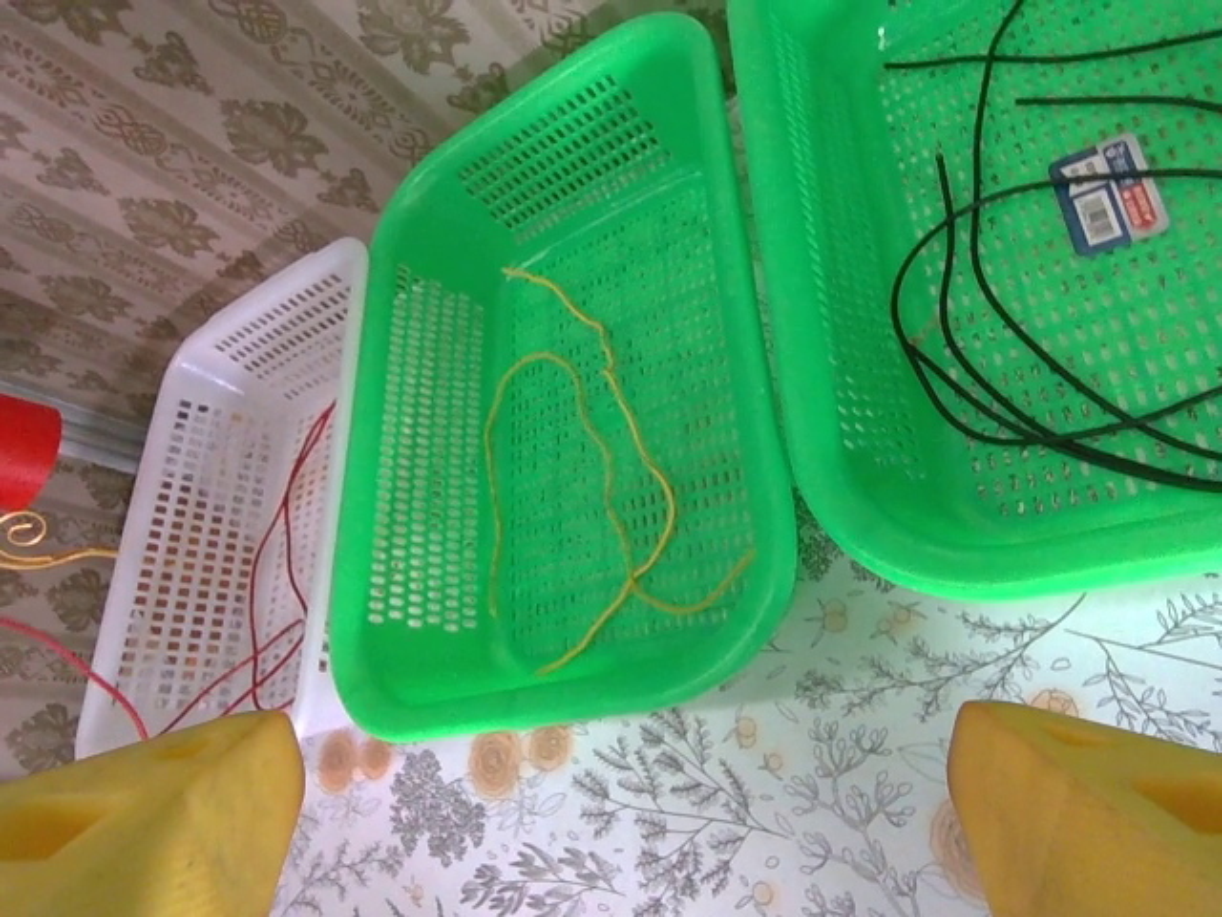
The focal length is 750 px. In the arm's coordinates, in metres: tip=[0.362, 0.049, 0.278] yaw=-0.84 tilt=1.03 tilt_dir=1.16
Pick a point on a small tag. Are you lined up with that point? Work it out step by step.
Small tag: at (1110, 211)
Going straight down, the gripper lands at: (1009, 786)
Error right in the picture ≈ 0.096 m
Error up in the picture ≈ 0.228 m
Picture right, in the arm's axes = (cos(yaw), sin(yaw)) = (cos(-0.84), sin(-0.84)) = (0.667, -0.745)
Picture up, in the arm's axes = (-sin(yaw), cos(yaw)) = (0.745, 0.667)
Move = error right × picture right + error up × picture up = 0.096 × (0.667, -0.745) + 0.228 × (0.745, 0.667) = (0.234, 0.081) m
Goal = tip + move = (0.362, 0.049) + (0.234, 0.081) = (0.596, 0.130) m
Length of the move = √(0.234² + 0.081²) = 0.248 m
Lined up (within 0.02 m)? 0.248 ≥ 0.02, so no
